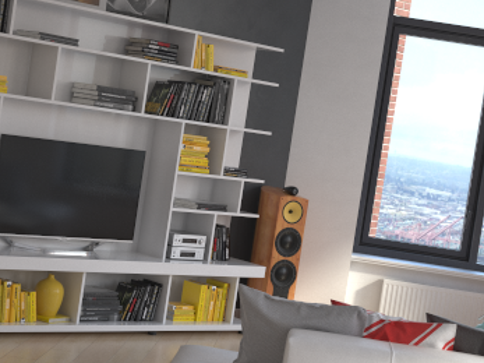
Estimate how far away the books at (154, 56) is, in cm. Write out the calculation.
Opposite edges: (125, 49), (177, 59)
Real size: about 35.5 cm
Apparent size = sqrt((177 - 125)^2 + (59 - 49)^2) = 53 px
Focal length: about 1240 px
Distance from the camera = focal length * real size / apparent size = 1240 * 35.5 / 53 = 830.6 cm
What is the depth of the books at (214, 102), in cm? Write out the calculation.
Opposite edges: (218, 79), (213, 123)
Real size: about 30.8 cm
Apparent size = sqrt((218 - 213)^2 + (123 - 79)^2) = 44 px
Distance from the camera = focal length * real size / apparent size = 1240 * 30.8 / 44 = 868.0 cm
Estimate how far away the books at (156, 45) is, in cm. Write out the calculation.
Opposite edges: (128, 40), (178, 48)
Real size: about 33.9 cm
Apparent size = sqrt((178 - 128)^2 + (48 - 40)^2) = 51 px
Distance from the camera = focal length * real size / apparent size = 1240 * 33.9 / 51 = 824.2 cm
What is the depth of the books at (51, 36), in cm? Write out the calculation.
Opposite edges: (16, 30), (79, 43)
Real size: about 39.5 cm
Apparent size = sqrt((79 - 16)^2 + (43 - 30)^2) = 64 px
Distance from the camera = focal length * real size / apparent size = 1240 * 39.5 / 64 = 765.3 cm
